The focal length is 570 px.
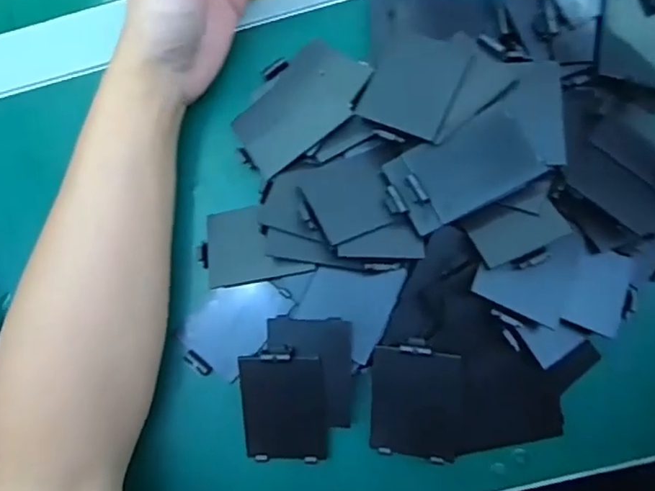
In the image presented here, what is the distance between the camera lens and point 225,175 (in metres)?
0.33

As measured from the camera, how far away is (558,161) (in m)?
0.31

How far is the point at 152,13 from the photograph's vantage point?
27.9 cm

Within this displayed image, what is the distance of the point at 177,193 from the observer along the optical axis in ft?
1.08

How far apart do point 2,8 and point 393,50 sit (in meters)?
0.84

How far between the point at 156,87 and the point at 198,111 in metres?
0.04

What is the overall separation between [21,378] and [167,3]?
0.20 meters

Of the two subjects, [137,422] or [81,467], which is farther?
[137,422]

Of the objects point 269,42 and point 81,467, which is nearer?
point 81,467

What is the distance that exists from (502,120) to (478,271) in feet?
0.27

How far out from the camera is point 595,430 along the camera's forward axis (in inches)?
12.99

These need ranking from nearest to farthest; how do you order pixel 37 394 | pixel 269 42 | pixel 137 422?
pixel 37 394 → pixel 137 422 → pixel 269 42

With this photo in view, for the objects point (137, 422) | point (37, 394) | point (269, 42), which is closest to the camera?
point (37, 394)

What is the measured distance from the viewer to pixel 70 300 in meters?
0.28

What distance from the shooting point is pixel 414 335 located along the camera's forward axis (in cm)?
30.9

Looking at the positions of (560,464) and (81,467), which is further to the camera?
(560,464)

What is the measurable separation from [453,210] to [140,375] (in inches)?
7.40

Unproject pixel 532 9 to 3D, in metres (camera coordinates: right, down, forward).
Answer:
(0.116, -0.134, 0.330)

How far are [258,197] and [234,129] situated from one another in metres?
0.05

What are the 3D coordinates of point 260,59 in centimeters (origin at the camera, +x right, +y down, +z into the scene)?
(-4.1, -11.3, 34.0)

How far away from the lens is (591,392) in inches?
13.13

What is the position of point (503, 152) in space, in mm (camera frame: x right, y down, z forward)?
(91, -49, 306)

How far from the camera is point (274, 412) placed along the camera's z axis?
319 mm
